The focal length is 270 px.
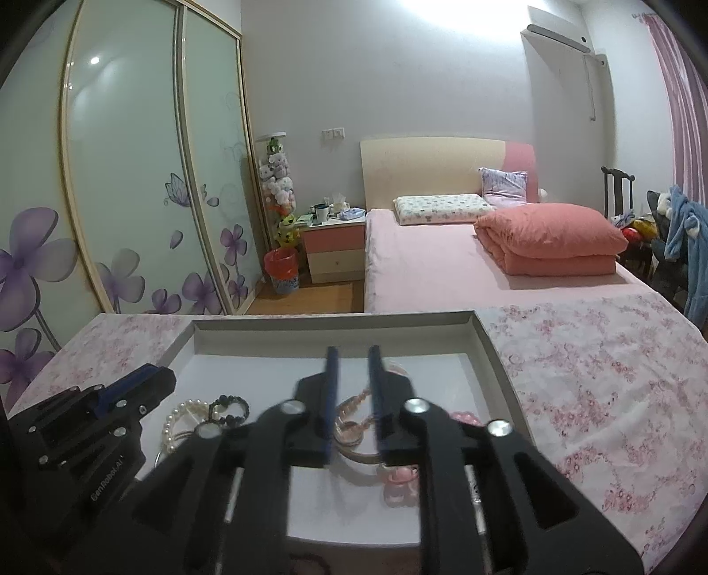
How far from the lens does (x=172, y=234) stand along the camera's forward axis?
113.8 cm

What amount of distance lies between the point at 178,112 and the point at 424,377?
166.4 centimetres

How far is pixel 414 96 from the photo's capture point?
1672mm

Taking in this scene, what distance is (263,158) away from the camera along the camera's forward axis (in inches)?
73.19

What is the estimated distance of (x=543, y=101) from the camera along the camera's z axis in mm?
1499

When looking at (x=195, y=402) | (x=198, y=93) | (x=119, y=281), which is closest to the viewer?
(x=195, y=402)

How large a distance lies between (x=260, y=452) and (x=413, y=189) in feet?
6.895

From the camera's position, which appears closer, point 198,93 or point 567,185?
point 198,93

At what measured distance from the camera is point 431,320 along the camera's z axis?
26.4 cm

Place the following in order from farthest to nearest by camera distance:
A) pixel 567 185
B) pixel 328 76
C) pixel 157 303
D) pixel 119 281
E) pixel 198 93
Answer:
pixel 567 185
pixel 328 76
pixel 198 93
pixel 157 303
pixel 119 281

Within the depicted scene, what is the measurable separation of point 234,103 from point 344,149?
3.178 feet

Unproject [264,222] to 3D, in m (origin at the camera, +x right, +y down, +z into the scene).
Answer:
(-0.743, -0.556, 2.162)

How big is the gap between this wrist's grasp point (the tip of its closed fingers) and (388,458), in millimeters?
63

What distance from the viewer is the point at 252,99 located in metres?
1.726

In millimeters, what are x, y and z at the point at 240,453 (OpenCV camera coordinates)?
(-33, 48, 64)

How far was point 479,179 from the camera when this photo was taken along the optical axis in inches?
72.56

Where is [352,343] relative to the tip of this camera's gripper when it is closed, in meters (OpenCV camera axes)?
(-0.002, 0.018, 0.143)

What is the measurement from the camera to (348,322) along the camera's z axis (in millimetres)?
274

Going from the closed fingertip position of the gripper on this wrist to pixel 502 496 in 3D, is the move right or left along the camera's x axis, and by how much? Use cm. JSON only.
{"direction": "right", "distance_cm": 3.7}

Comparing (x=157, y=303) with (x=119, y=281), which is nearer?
(x=119, y=281)

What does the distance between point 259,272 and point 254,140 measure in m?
1.100

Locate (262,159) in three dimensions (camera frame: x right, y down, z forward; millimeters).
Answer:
(-697, -1001, 1857)

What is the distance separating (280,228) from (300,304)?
0.627m

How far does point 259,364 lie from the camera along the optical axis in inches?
10.44

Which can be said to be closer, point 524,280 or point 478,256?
point 524,280

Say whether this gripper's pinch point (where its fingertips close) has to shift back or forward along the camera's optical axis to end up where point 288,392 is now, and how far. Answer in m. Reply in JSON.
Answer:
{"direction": "forward", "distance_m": 0.101}

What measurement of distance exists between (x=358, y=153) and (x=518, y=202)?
1.275 metres
